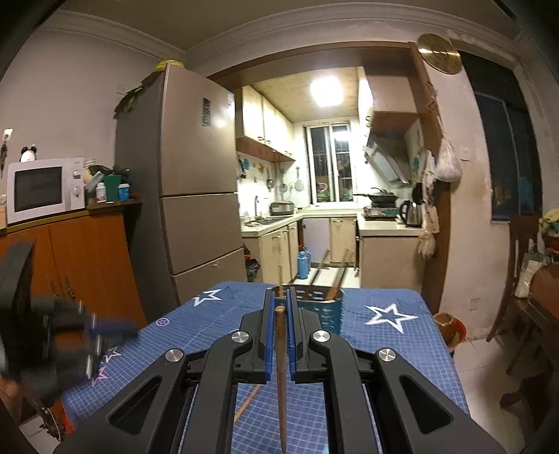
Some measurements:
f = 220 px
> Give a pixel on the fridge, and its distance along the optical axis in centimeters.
(196, 195), 97.2 centimetres
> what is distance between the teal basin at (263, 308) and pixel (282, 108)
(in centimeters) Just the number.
not in view
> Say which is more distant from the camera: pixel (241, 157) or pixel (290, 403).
pixel (241, 157)
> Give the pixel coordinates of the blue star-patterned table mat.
(410, 352)
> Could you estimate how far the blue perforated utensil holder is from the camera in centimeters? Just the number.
36.4
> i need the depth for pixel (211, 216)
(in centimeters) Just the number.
108.3
